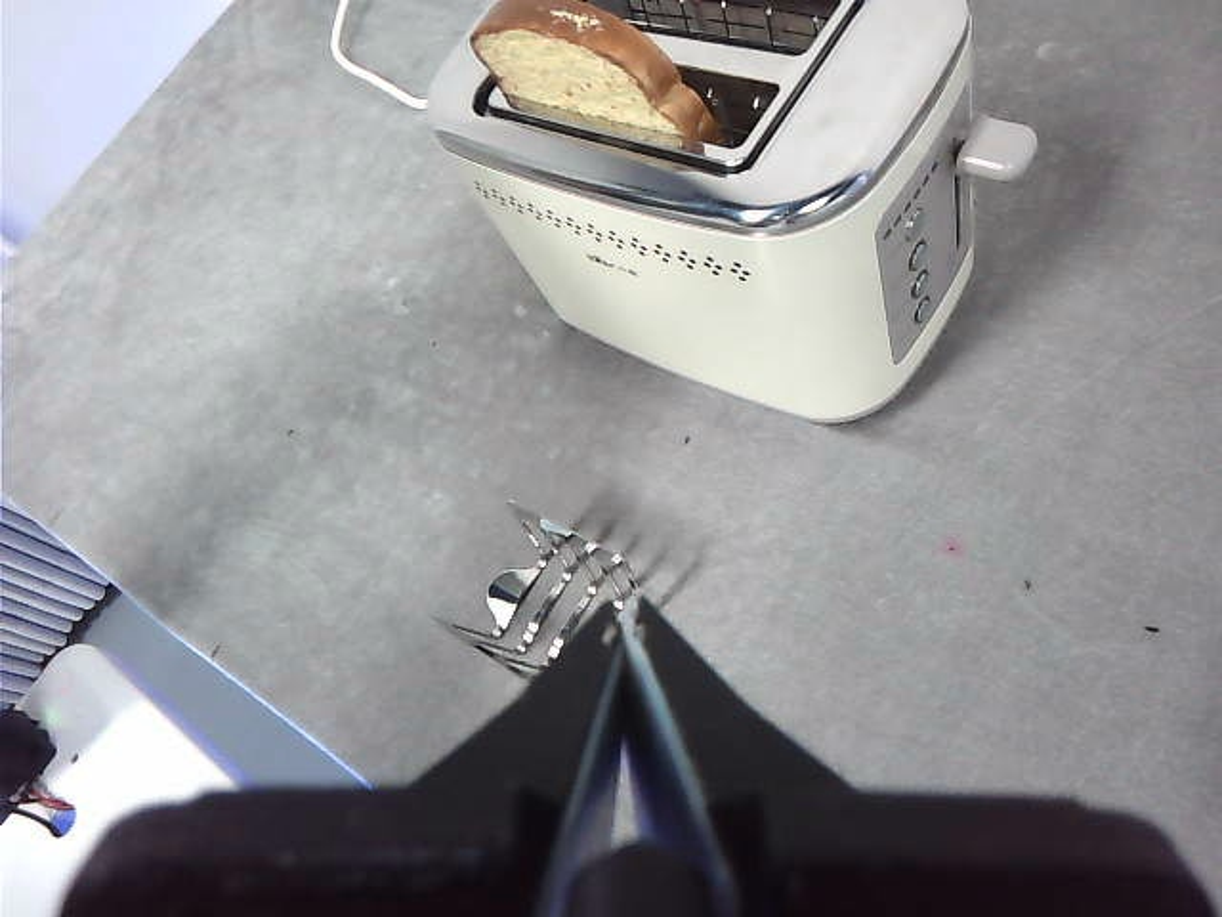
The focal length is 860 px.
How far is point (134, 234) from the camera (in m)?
0.795
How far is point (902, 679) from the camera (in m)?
0.406
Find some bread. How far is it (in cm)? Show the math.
Location: (566, 62)
Opposite edges: (472, 34), (694, 93)
Size in pixels = √((694 − 472)² + (93 − 34)²) = 230 px
Actual size ≈ 10.0 cm
Distance from the camera = focal length × actual size ÷ size in pixels = 860 × 10.0 ÷ 230 = 37.4 cm
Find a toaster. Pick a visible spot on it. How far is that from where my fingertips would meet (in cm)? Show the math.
Where the fingertips would meet: at (632, 662), depth ≈ 12.3 cm
Toaster: at (783, 262), depth ≈ 34.4 cm
Ahead = object depth − fingertip depth = 34.4 − 12.3 = 22.1 cm
Right of the fingertips ≈ 6.2 cm
Down from the fingertips ≈ -10.7 cm
Total distance = √(ahead² + right² + down²) = √(22.1² + 6.2² + (-10.7)²) = 25.3 cm
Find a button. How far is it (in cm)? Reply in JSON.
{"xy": [913, 220], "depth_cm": 36.3}
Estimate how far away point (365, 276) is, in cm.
66.3
